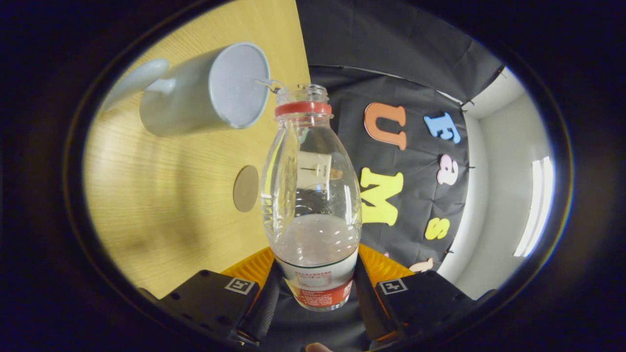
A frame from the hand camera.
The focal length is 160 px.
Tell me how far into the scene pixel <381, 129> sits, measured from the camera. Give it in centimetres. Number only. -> 86.1
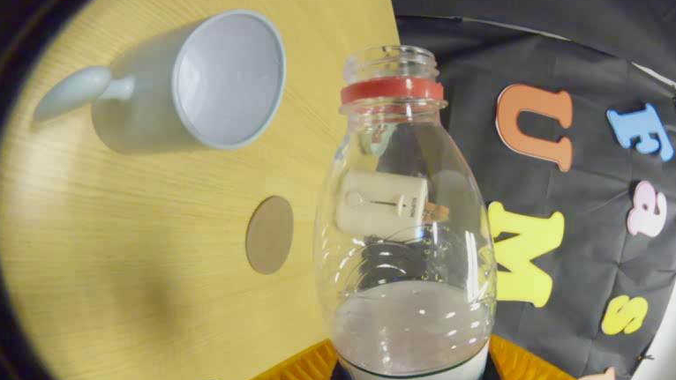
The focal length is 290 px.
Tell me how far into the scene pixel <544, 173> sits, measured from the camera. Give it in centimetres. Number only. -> 74.6
